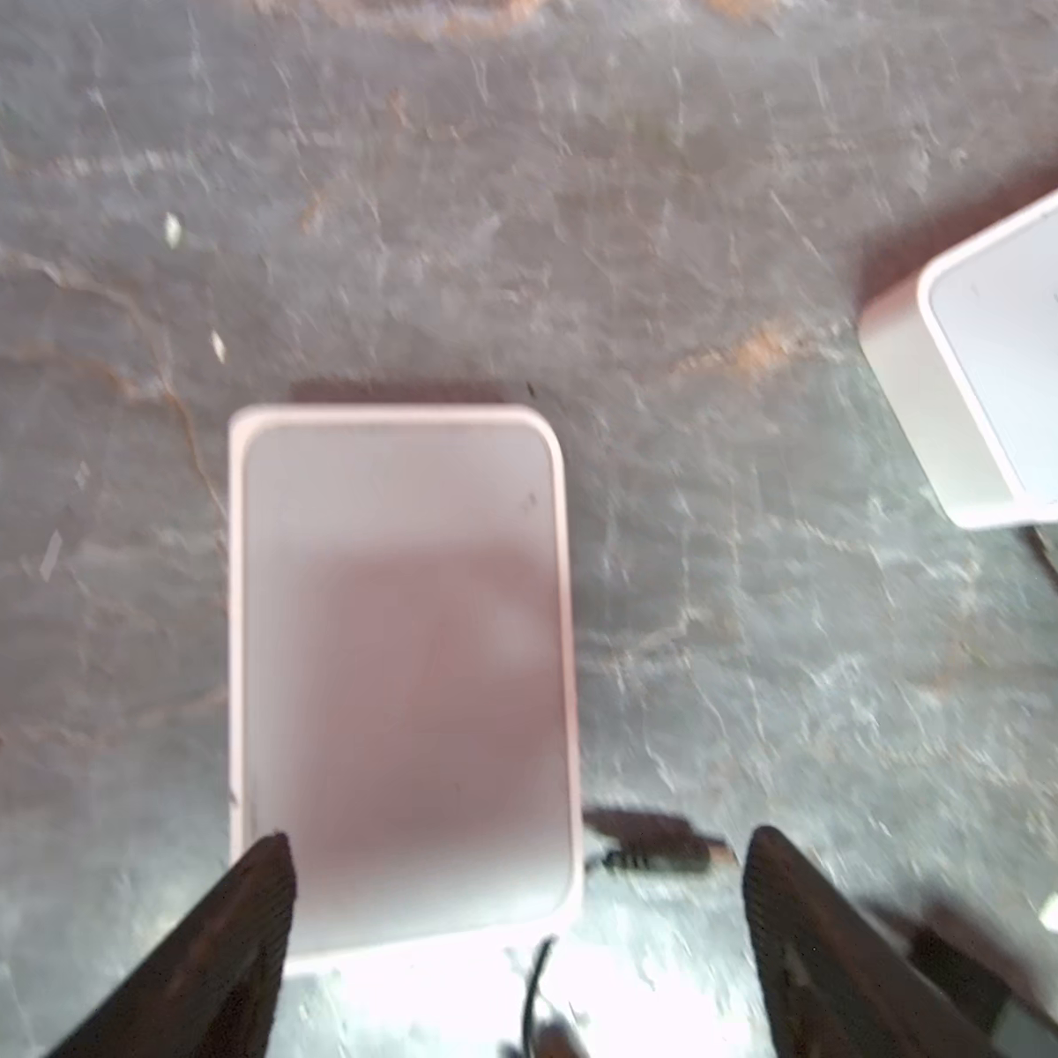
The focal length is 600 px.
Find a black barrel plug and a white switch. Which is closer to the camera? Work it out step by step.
Black barrel plug: pixel (658, 855), depth ≈ 15.0 cm
White switch: pixel (401, 660), depth ≈ 12.4 cm
Comparison: 12.4 < 15.0
Answer: white switch
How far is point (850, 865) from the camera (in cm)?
15.7
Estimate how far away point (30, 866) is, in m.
0.13
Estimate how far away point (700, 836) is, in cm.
15.2
